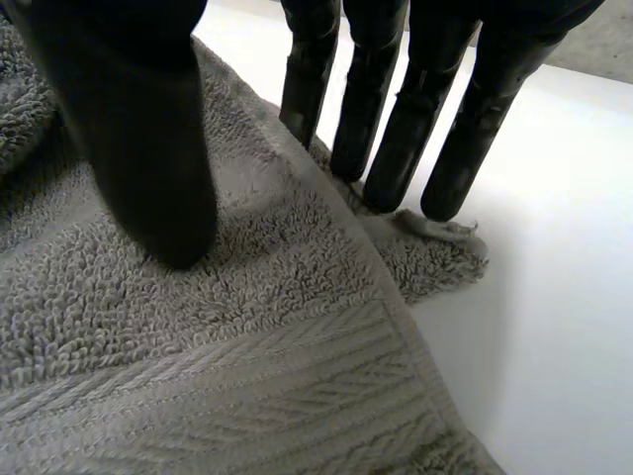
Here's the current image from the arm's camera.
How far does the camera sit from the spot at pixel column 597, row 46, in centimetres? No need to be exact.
46 centimetres.
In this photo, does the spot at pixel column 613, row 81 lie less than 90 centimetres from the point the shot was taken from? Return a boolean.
True
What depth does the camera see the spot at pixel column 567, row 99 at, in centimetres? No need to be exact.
37 centimetres.
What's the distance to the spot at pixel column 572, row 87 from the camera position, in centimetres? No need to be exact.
41 centimetres.
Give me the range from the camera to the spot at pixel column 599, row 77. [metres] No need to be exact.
0.45 metres.
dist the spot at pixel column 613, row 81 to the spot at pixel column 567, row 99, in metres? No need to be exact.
0.14 metres.
